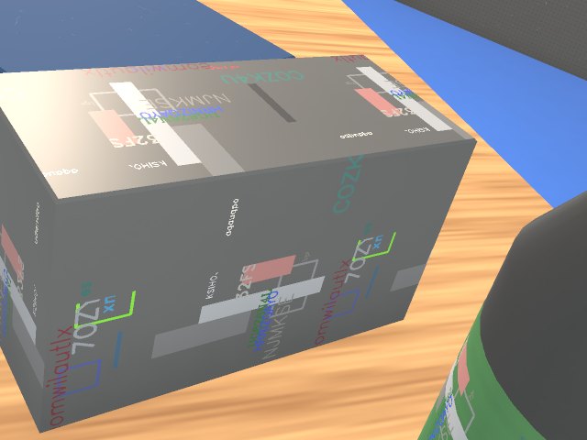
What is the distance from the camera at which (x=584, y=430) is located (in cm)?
11.9

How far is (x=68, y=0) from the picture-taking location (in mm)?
333

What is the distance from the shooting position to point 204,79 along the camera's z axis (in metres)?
0.235

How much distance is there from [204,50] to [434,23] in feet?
9.026

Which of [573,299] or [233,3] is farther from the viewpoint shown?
[233,3]

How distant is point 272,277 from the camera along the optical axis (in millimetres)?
228

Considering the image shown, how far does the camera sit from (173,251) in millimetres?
199

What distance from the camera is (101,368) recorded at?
8.28 inches

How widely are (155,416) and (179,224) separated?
66 mm

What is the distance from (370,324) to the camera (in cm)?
27.6

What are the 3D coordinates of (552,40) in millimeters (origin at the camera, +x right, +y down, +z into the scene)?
(926, -641, 2802)

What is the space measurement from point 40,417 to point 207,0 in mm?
360

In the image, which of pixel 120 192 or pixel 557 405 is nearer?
pixel 557 405

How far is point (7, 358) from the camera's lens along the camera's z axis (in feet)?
0.749

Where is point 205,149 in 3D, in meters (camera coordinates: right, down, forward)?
(-0.023, -0.018, 0.202)

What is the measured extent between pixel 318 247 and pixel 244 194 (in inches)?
1.57

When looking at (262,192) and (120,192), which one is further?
(262,192)

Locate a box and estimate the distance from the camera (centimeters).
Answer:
[207,220], 19.9 centimeters
